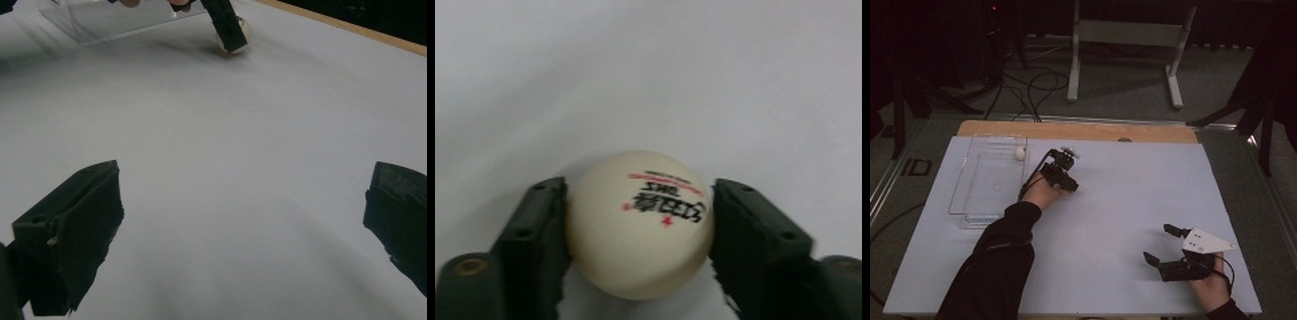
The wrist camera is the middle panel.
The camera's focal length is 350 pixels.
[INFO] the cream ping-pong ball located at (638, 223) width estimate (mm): 34
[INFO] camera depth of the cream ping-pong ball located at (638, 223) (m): 0.073
